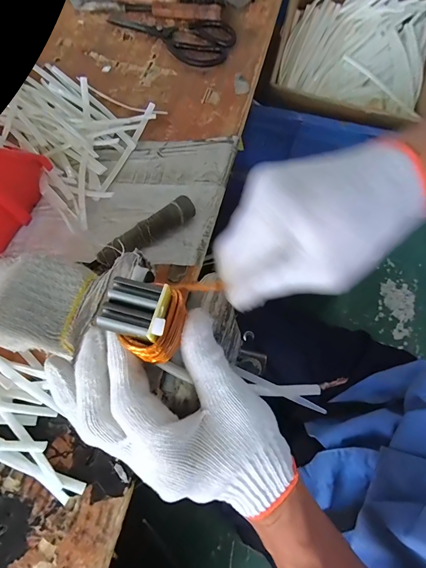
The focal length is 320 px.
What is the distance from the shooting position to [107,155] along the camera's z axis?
1.499 feet

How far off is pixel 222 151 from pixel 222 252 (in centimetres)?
30.2

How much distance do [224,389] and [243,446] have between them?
0.118ft

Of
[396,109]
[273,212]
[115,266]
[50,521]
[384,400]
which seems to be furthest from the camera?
[396,109]

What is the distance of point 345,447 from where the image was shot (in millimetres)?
386

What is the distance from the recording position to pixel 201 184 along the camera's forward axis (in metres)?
0.437

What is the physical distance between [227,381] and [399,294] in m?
1.266

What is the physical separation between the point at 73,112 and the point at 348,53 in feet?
2.148

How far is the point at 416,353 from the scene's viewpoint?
1.166 metres

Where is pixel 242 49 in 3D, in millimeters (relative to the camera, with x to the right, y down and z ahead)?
(52, -413, 564)

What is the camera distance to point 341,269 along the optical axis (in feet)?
0.621

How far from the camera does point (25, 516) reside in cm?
29.2

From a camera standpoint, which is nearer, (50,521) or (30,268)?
(30,268)

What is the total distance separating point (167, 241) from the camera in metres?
0.406

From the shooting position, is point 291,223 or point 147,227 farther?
point 147,227

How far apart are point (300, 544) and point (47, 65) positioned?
2.318 feet

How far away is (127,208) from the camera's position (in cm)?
42.2

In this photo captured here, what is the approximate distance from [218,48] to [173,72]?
0.101m

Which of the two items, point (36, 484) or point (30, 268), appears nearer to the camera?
point (30, 268)

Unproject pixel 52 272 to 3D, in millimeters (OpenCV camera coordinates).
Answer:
(-131, -9, 262)

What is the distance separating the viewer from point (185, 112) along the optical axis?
496 millimetres

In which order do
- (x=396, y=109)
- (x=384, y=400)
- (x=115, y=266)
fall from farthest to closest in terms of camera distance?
(x=396, y=109)
(x=384, y=400)
(x=115, y=266)

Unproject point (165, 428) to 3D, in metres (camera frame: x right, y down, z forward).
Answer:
(-0.027, 0.083, 0.183)
